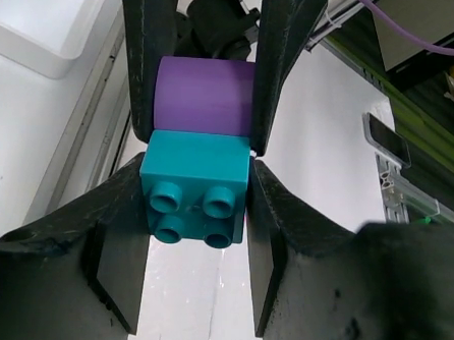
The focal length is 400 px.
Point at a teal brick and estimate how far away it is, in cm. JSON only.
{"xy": [192, 173], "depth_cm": 11.6}
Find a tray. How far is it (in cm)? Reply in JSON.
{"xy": [30, 9], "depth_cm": 45.4}
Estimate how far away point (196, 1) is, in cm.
46.3
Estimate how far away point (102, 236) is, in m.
0.08
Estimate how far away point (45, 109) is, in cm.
41.3
